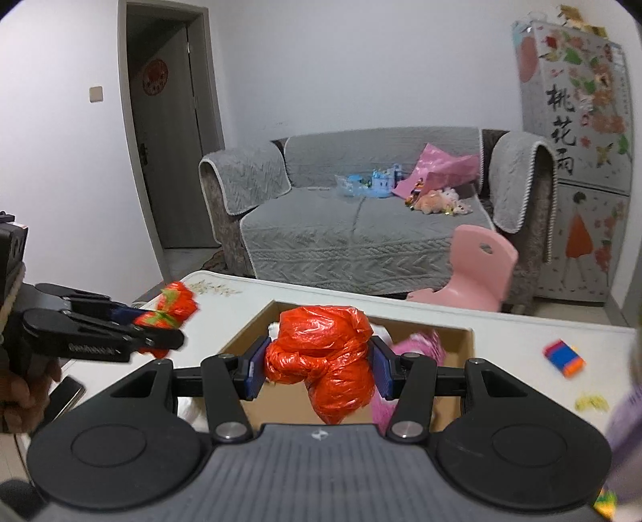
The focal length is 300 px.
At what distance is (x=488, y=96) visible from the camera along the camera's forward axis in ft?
3.930

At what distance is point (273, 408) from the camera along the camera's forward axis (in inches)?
13.28

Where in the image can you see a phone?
[66, 398]

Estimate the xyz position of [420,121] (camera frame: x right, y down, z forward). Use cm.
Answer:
(55.1, -83.8, 142.7)

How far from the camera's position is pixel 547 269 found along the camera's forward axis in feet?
3.395

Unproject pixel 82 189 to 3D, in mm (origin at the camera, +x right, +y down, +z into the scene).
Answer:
(-1164, -410, 1074)

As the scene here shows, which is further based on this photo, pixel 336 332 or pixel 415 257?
pixel 415 257

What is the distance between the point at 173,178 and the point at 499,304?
7.752 ft

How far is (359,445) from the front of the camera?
52mm

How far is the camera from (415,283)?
1134 mm

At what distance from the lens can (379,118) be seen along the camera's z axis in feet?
4.967

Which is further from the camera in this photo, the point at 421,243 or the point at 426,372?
the point at 421,243

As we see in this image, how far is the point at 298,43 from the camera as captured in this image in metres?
1.454

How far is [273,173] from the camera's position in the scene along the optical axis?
1631 millimetres

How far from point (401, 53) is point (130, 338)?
1.776 meters

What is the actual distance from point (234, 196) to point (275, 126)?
0.724m

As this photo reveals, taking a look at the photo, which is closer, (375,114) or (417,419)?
(417,419)

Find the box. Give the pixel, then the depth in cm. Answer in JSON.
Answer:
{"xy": [461, 341], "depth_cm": 37.1}

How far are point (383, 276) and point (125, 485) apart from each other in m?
1.180
